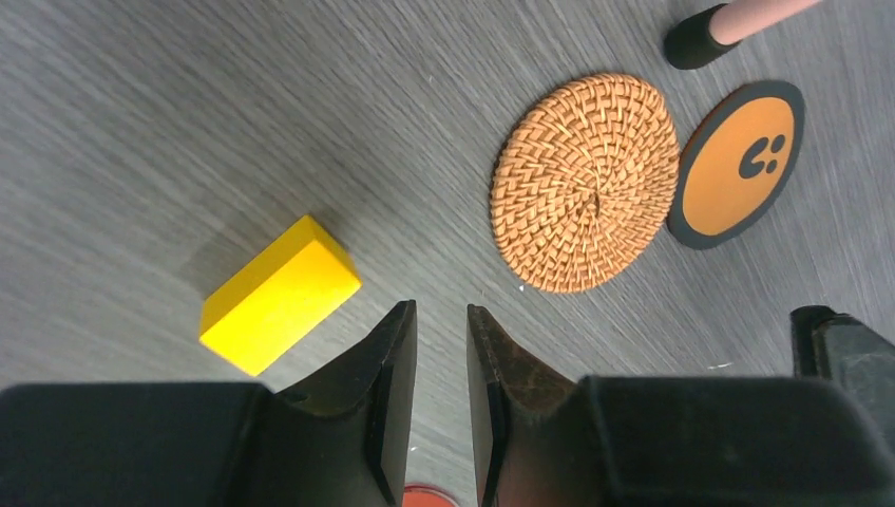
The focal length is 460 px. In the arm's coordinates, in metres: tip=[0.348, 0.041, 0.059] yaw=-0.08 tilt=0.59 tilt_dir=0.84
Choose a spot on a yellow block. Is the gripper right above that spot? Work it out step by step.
Yellow block: at (290, 287)
Going straight down, the gripper lands at: (398, 258)
Gap right in the picture ≈ -0.044 m
Gap up in the picture ≈ 0.007 m (measured parallel to the ground, though from here the point appears below the landing spot)
Picture right, in the arm's axes = (cos(yaw), sin(yaw)) = (cos(-0.08), sin(-0.08)) = (0.997, -0.080)
Picture up, in the arm's axes = (-sin(yaw), cos(yaw)) = (0.080, 0.997)
Move = gap right * picture right + gap up * picture up = -0.044 * (0.997, -0.080) + 0.007 * (0.080, 0.997) = (-0.043, 0.010) m
New position = tip + move = (0.348, 0.041) + (-0.043, 0.010) = (0.305, 0.051) m
Length of the move = sqrt((-0.043)^2 + 0.010^2) = 0.044 m
Lined up (within 0.02 m)? 0.044 >= 0.02, so no
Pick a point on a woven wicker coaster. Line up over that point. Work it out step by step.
Woven wicker coaster: at (586, 174)
Going straight down, the gripper lands at: (398, 258)
Gap right in the picture ≈ 0.083 m
Gap up in the picture ≈ 0.029 m
Picture right, in the arm's axes = (cos(yaw), sin(yaw)) = (cos(-0.08), sin(-0.08)) = (0.997, -0.080)
Picture up, in the arm's axes = (-sin(yaw), cos(yaw)) = (0.080, 0.997)
Move = gap right * picture right + gap up * picture up = 0.083 * (0.997, -0.080) + 0.029 * (0.080, 0.997) = (0.085, 0.022) m
New position = tip + move = (0.348, 0.041) + (0.085, 0.022) = (0.433, 0.063) m
Length of the move = sqrt(0.085^2 + 0.022^2) = 0.088 m
Already lined up (within 0.02 m)? 0.088 >= 0.02, so no
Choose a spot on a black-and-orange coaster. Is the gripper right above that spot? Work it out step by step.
Black-and-orange coaster: at (741, 152)
Going straight down, the gripper lands at: (398, 258)
Gap right in the picture ≈ 0.181 m
Gap up in the picture ≈ 0.032 m
Picture right, in the arm's axes = (cos(yaw), sin(yaw)) = (cos(-0.08), sin(-0.08)) = (0.997, -0.080)
Picture up, in the arm's axes = (-sin(yaw), cos(yaw)) = (0.080, 0.997)
Move = gap right * picture right + gap up * picture up = 0.181 * (0.997, -0.080) + 0.032 * (0.080, 0.997) = (0.183, 0.017) m
New position = tip + move = (0.348, 0.041) + (0.183, 0.017) = (0.531, 0.058) m
Length of the move = sqrt(0.183^2 + 0.017^2) = 0.184 m
Lined up (within 0.02 m)? 0.184 >= 0.02, so no
